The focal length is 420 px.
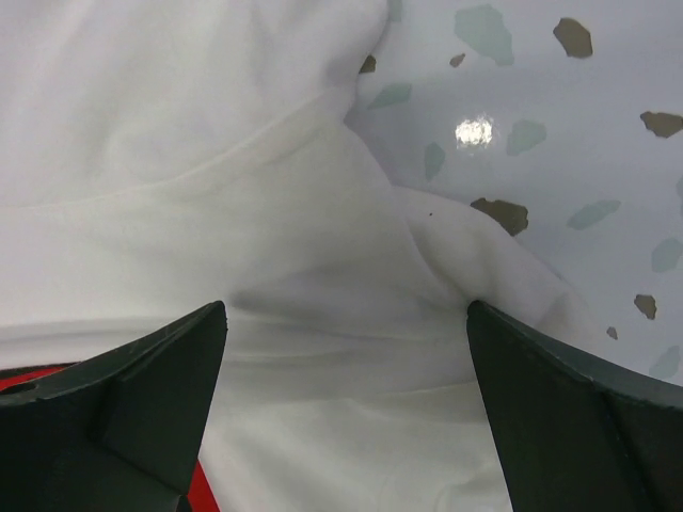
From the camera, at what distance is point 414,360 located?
0.508 ft

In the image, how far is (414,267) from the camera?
0.145m

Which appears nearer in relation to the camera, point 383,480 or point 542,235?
point 542,235

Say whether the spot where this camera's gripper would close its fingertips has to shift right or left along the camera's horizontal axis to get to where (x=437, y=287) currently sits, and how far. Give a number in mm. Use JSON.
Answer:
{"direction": "right", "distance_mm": 32}

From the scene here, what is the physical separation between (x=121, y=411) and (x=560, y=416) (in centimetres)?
8.8

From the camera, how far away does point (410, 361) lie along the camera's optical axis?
0.155 meters

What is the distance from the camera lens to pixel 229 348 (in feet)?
0.533

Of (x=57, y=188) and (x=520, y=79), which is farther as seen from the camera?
(x=57, y=188)

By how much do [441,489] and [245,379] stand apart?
90 mm

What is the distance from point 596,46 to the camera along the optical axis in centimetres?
12.6

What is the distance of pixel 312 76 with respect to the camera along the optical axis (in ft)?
0.451

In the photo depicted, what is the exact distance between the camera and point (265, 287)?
0.154m

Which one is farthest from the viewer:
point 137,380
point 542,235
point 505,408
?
point 542,235

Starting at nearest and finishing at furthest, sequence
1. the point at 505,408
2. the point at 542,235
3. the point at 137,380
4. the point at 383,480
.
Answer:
the point at 137,380 < the point at 505,408 < the point at 542,235 < the point at 383,480

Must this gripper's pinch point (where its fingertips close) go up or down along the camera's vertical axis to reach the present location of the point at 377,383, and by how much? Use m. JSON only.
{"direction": "down", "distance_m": 0.028}

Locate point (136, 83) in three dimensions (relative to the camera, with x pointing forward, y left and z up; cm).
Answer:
(14.6, 7.5, 6.3)

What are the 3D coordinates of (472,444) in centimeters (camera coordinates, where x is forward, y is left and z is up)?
(16.2, -4.7, -7.0)

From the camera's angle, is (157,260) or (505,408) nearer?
(505,408)

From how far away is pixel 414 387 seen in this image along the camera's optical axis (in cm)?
15.8

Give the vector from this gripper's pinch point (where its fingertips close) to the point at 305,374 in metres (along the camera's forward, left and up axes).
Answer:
(0.013, 0.016, -0.026)

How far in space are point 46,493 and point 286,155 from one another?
4.34 inches

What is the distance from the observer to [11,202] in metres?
0.165

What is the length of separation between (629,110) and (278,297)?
0.428 ft

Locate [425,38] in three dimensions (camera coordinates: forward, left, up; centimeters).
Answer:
(13.2, -2.4, 7.1)

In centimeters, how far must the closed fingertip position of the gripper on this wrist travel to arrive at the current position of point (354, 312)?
0.4

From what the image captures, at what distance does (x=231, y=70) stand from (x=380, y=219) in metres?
0.071

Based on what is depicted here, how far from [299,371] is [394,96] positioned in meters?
0.106
